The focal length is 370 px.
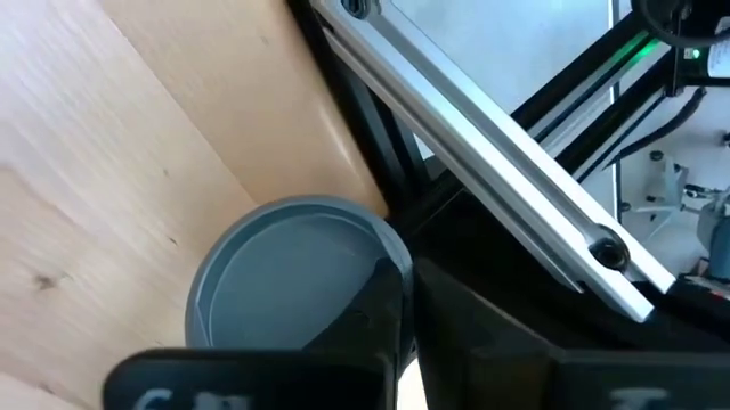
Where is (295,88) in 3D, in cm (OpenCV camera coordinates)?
(-2.8, -4.6, 14.1)

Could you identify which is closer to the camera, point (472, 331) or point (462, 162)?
point (472, 331)

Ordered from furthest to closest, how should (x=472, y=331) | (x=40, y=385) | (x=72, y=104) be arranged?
(x=40, y=385) > (x=72, y=104) > (x=472, y=331)

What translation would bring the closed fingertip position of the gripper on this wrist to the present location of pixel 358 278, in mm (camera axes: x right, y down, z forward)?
(-13, 2, 5)

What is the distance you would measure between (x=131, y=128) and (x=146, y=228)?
35 mm

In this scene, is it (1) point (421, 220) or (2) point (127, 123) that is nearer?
(2) point (127, 123)

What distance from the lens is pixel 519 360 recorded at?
0.139 ft

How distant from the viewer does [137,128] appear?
11.7 centimetres

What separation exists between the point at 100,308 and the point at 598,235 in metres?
0.17

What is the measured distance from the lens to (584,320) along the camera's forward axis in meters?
0.12

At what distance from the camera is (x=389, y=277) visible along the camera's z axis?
0.297ft

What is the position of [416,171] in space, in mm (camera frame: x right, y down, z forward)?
(23, -18, 178)

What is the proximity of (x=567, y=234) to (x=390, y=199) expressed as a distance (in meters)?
0.09

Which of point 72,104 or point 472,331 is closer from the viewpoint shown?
point 472,331

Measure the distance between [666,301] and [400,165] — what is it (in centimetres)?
11.1

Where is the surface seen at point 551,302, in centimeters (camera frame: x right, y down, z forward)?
(6.4, 3.3, 12.9)

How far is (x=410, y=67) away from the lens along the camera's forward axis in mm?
125

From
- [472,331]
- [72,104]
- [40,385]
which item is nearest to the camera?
[472,331]

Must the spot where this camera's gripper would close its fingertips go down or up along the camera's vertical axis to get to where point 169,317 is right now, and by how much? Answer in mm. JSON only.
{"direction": "down", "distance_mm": 24}

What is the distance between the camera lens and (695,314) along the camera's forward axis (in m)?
0.11

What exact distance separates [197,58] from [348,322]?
102 millimetres

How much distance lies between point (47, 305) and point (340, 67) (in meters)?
0.13

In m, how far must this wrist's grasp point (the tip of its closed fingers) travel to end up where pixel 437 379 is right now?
0.04

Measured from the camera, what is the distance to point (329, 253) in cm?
11.6

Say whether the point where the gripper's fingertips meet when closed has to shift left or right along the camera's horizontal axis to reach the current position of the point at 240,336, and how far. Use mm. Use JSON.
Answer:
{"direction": "left", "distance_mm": 49}

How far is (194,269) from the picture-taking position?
0.14m

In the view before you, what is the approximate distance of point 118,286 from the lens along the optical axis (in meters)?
0.13
